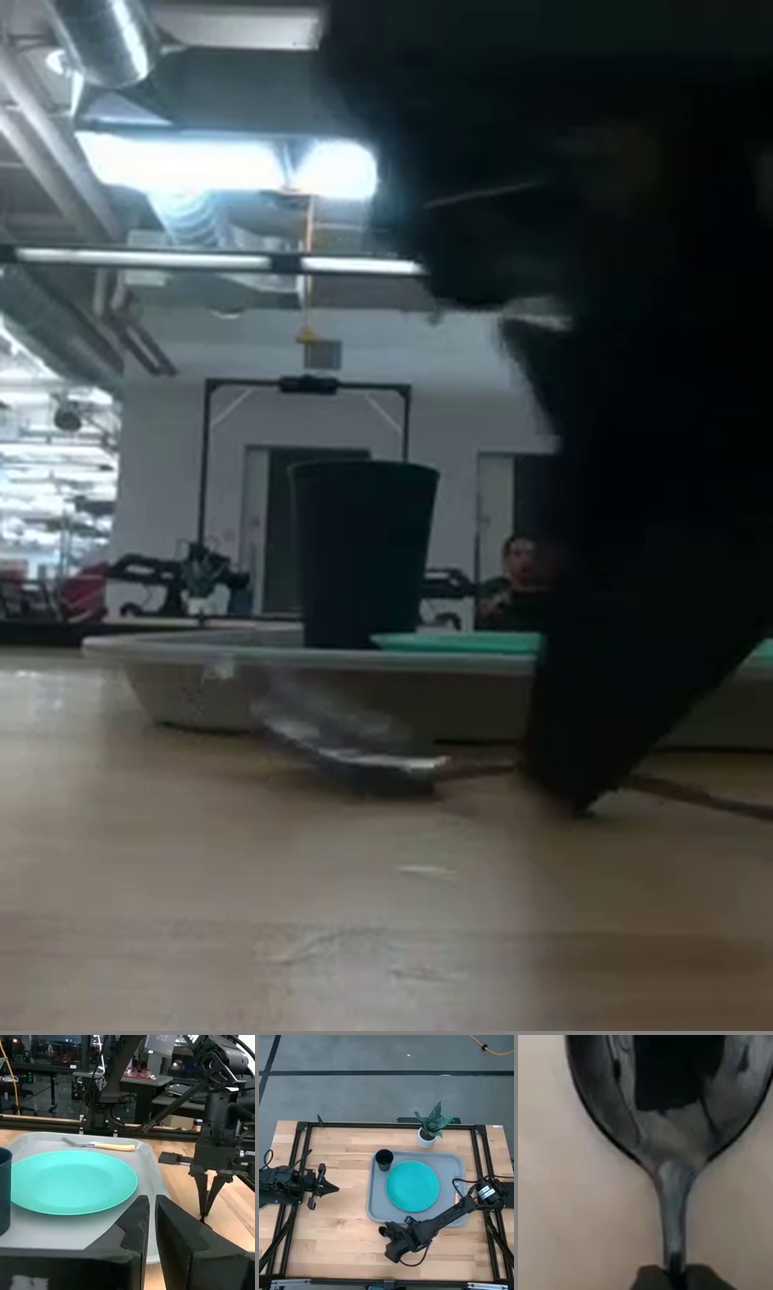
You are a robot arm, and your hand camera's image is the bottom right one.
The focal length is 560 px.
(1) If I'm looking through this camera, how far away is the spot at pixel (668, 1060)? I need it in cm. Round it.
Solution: About 9 cm
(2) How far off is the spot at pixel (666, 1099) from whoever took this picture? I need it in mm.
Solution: About 94 mm
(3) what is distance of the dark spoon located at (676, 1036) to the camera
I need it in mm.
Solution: About 94 mm
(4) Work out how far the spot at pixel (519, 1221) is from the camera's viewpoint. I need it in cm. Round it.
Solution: About 10 cm
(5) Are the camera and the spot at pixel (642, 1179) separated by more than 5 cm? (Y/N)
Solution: Y
